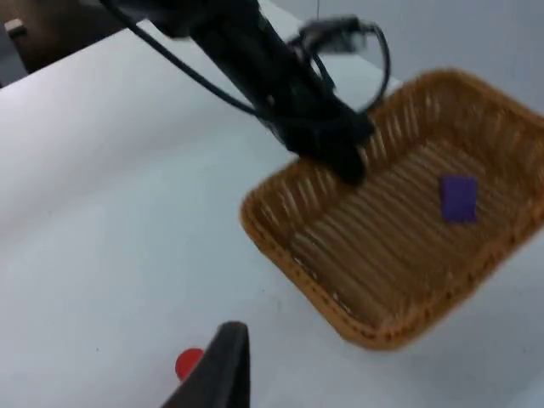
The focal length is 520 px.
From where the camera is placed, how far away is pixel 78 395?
49.7 cm

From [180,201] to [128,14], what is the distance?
11.41 inches

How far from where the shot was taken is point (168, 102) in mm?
755

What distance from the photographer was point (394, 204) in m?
0.60

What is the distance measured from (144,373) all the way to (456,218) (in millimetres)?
371

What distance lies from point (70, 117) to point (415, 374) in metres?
0.57

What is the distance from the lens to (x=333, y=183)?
567mm

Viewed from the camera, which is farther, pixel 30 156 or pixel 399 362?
pixel 30 156

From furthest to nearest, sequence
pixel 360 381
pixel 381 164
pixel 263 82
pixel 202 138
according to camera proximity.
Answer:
1. pixel 202 138
2. pixel 381 164
3. pixel 360 381
4. pixel 263 82

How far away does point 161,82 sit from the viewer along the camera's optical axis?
784 millimetres

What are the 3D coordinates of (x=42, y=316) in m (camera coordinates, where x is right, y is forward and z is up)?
(-0.240, 0.550, -0.103)

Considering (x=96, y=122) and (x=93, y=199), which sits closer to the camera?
(x=93, y=199)

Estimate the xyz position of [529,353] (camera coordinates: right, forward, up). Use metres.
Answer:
(0.251, 0.508, -0.131)

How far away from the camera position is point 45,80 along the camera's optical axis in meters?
0.79

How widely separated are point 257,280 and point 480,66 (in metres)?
0.37

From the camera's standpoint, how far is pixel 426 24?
25.93 inches

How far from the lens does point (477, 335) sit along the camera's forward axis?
520mm

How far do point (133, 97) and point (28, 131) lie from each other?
15.2 centimetres

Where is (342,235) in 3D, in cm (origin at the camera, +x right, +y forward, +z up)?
(8.0, 57.8, -1.9)

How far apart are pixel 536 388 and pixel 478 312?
87mm

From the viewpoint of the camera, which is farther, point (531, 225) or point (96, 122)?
point (96, 122)

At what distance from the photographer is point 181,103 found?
0.75 meters

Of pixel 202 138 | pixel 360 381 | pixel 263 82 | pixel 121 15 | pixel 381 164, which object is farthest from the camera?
pixel 202 138
